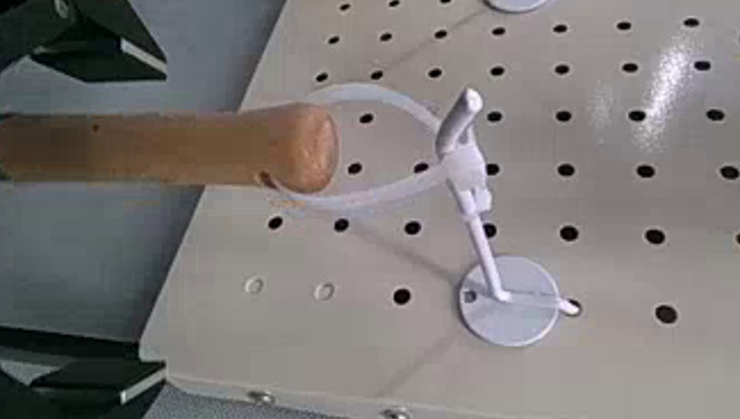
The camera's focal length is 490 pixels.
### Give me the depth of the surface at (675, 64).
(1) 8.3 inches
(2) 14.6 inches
1

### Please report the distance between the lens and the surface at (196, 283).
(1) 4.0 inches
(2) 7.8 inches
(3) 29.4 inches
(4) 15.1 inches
2

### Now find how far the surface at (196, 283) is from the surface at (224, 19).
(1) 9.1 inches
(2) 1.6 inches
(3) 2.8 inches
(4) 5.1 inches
1

